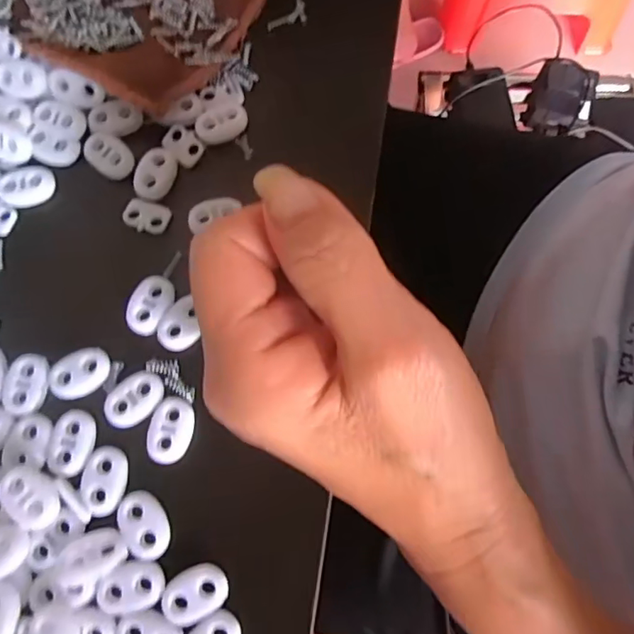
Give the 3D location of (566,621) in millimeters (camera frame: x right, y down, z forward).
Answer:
(68, 83, 147)

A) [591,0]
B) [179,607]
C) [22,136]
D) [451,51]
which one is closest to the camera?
[179,607]

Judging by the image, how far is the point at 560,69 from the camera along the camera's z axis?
27.22 inches

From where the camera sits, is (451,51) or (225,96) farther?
(451,51)

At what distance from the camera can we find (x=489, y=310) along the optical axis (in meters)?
0.34

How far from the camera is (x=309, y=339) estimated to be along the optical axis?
13.9cm

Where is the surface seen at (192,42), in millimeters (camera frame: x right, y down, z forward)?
(-56, -122, 241)

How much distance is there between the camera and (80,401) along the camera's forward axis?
0.20 meters

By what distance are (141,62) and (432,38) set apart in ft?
3.52

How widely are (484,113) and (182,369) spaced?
0.65 metres

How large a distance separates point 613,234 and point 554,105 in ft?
1.63

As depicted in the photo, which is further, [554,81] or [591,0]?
[591,0]

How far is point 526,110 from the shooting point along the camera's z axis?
74.6 cm

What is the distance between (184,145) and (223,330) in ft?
0.41

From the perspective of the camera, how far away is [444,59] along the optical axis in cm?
114.6

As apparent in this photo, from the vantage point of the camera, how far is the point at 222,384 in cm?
13.5

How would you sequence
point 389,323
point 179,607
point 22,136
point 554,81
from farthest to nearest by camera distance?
point 554,81, point 22,136, point 179,607, point 389,323

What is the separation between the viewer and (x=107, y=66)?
0.23 m

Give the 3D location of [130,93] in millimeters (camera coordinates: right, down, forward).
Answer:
(-76, -91, 220)

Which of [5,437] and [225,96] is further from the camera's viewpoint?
[225,96]

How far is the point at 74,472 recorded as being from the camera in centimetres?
19.6

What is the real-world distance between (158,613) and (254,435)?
0.09 metres

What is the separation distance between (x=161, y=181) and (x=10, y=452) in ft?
0.39
